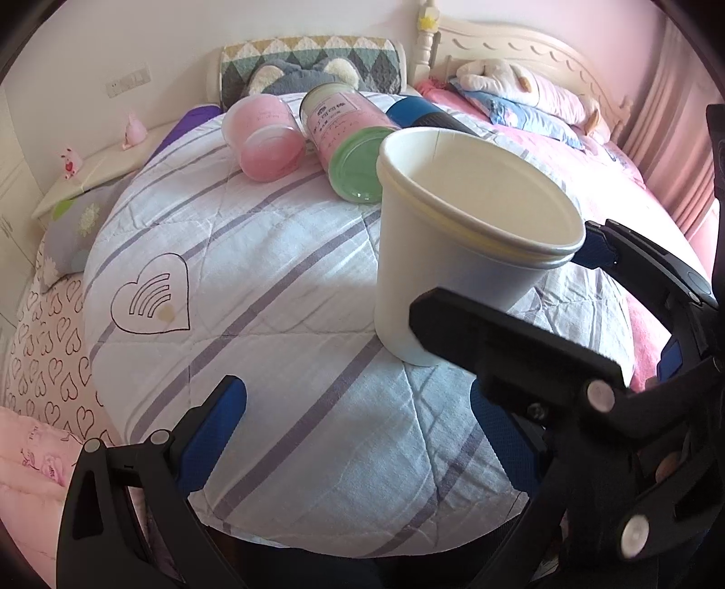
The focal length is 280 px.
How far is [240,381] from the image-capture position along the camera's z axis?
0.107 meters

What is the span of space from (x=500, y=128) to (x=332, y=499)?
1.076 metres

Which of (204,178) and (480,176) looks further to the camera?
(204,178)

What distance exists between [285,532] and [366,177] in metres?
0.215

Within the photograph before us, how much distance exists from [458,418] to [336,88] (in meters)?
0.278

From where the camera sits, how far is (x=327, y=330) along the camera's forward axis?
14.0 cm

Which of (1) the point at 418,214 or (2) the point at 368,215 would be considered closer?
(1) the point at 418,214

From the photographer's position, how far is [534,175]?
0.087 meters

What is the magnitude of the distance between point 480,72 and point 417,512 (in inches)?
54.40

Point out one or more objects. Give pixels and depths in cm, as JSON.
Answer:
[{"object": "blue-black metal can", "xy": [426, 116], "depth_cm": 19.2}, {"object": "white paper cup", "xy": [453, 236], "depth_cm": 5.8}, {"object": "pink cup", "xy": [268, 136], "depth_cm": 17.9}, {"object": "round table", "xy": [272, 326], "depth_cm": 13.8}]

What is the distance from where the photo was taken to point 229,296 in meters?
0.146

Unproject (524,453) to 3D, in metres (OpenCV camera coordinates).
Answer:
(0.050, 0.046, 0.063)

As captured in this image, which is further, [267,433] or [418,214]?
[267,433]

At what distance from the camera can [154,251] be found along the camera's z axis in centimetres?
16.0

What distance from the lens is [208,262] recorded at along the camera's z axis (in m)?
0.158

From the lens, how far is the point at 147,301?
13.8cm

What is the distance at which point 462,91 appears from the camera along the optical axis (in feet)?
2.832

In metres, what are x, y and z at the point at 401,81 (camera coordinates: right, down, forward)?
(0.170, -0.818, 0.813)
